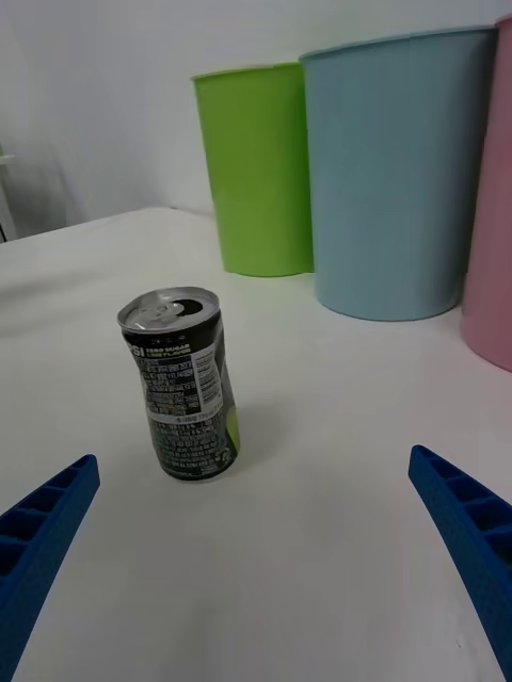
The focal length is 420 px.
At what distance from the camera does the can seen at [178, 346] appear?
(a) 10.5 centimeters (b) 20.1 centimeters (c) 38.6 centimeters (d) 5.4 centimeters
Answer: b
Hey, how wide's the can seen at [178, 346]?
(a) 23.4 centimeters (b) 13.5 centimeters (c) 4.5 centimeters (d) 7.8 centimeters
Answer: c
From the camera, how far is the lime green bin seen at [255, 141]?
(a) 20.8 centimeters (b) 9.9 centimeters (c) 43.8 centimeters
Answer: c
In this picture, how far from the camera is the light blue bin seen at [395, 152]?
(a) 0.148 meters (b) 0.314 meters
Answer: b
